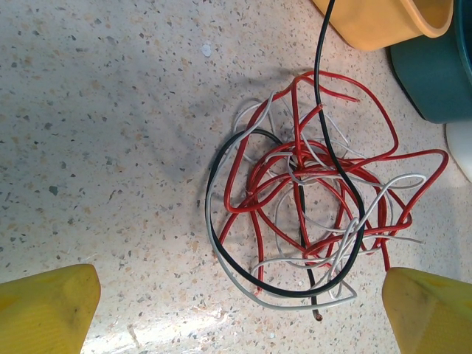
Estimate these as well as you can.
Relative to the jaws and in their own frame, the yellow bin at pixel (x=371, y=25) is 10.3 centimetres to the right, 7.7 centimetres up and 19.0 centimetres forward.
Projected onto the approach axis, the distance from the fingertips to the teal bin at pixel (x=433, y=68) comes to 22.4 centimetres.
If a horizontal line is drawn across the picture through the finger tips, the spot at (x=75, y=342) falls below it.
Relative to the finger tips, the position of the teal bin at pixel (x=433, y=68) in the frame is higher.
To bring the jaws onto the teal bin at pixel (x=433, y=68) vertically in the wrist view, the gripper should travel 4.2 centimetres up.
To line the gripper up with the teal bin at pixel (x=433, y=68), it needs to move 18.3 centimetres to the right.
